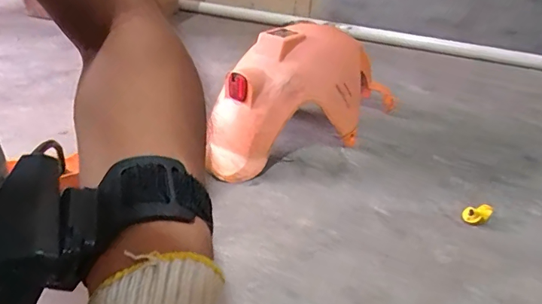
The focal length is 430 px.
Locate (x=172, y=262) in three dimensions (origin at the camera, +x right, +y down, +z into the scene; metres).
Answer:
(-0.036, 0.041, 0.157)

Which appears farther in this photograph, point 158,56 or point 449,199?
point 449,199

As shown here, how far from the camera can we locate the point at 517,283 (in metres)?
0.50

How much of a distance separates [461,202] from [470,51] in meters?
0.67

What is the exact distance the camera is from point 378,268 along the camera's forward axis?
0.51 meters

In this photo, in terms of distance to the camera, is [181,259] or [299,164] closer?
[181,259]

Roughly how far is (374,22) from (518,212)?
736mm

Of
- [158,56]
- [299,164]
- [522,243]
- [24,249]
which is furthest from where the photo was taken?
[299,164]

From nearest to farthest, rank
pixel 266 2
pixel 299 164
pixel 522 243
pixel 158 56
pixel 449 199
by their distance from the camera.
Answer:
pixel 158 56
pixel 522 243
pixel 449 199
pixel 299 164
pixel 266 2

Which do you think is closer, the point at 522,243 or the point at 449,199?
the point at 522,243

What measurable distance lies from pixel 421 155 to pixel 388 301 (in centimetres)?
35.8

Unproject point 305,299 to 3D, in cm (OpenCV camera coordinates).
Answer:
(3.8, 16.3, 46.9)

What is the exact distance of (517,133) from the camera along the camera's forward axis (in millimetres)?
806

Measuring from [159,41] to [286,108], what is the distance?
1.327ft

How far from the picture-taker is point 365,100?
901 mm

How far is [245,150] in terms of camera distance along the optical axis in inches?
26.06

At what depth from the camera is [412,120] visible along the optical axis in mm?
881

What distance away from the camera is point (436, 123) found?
2.848ft

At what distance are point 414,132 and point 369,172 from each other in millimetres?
215

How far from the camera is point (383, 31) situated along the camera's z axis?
123.6 cm

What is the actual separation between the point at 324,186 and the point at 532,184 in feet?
1.09

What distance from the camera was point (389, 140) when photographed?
763mm

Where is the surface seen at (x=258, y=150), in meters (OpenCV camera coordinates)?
(-0.019, -0.002, 0.654)
